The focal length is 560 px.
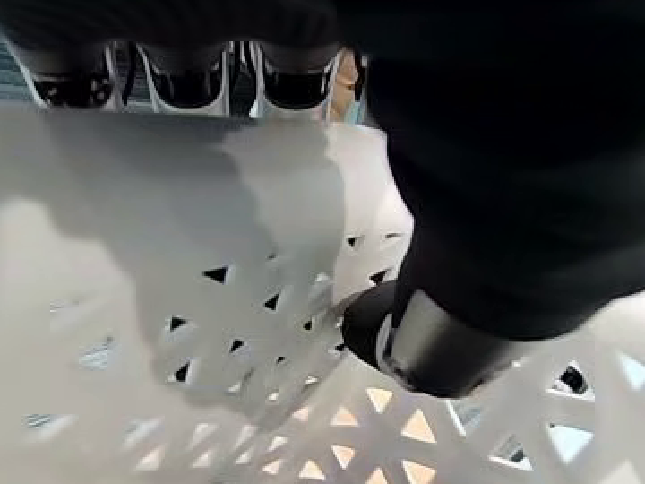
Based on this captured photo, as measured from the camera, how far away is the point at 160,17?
0.073m

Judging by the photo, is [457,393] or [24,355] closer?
[24,355]

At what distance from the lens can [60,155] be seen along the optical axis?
0.065 meters

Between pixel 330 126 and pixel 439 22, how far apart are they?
0.071m

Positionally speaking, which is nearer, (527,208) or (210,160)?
(527,208)

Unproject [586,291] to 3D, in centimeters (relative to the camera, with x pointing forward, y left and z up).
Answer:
(7.7, -3.4, -0.7)

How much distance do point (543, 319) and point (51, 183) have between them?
70 mm

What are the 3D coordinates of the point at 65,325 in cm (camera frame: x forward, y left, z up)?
(7.2, 3.5, -1.1)

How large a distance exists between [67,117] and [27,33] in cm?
2.0

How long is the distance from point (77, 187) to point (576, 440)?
0.140 metres

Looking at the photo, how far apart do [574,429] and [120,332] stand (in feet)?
0.402

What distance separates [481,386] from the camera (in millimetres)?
113

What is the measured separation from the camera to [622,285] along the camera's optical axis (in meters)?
0.077

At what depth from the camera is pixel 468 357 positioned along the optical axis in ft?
0.326

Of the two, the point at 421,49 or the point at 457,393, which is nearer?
the point at 421,49

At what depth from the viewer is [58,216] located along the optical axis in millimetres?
66

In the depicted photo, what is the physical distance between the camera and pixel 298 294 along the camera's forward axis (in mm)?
120

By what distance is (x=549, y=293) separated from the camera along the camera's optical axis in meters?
0.078

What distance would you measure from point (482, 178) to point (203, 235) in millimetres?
43

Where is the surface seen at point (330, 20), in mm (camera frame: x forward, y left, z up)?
(73, -1, 28)

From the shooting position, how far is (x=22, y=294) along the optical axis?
65 mm
